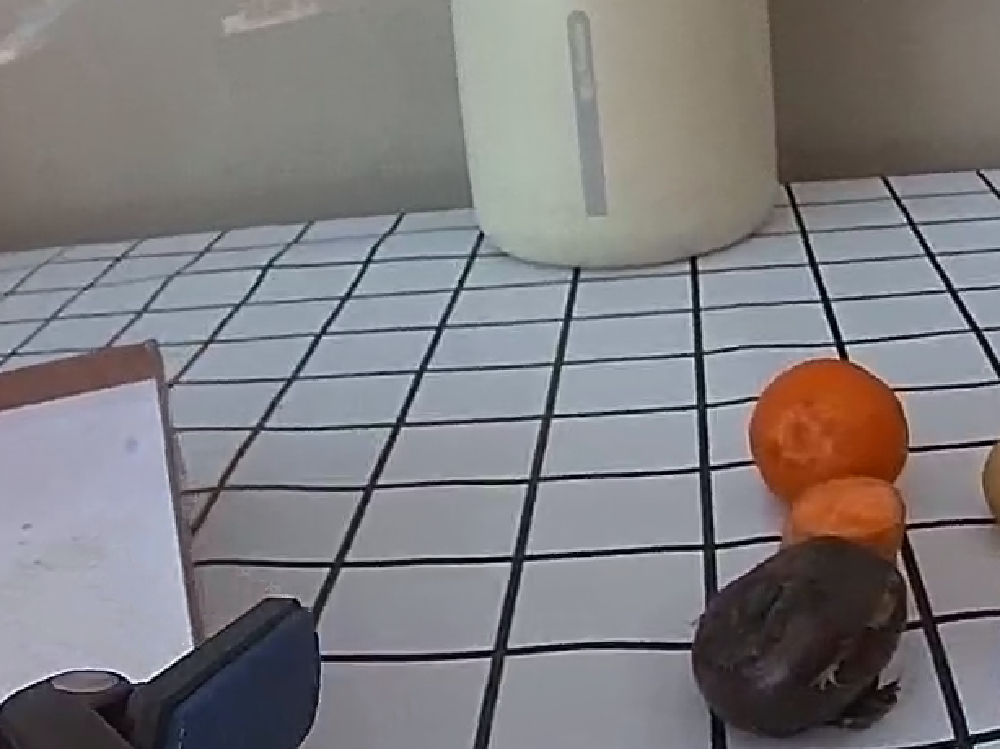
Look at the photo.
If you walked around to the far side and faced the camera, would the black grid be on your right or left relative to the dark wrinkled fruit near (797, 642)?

Right.

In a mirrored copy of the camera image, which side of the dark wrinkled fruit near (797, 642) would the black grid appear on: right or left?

Right.

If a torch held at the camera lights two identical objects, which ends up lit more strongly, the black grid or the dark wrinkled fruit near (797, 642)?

The dark wrinkled fruit.

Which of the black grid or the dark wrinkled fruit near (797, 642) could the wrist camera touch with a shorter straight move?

The dark wrinkled fruit.

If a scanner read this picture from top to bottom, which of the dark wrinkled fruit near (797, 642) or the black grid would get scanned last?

The dark wrinkled fruit.

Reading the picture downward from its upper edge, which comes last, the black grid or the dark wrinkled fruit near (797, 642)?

The dark wrinkled fruit.

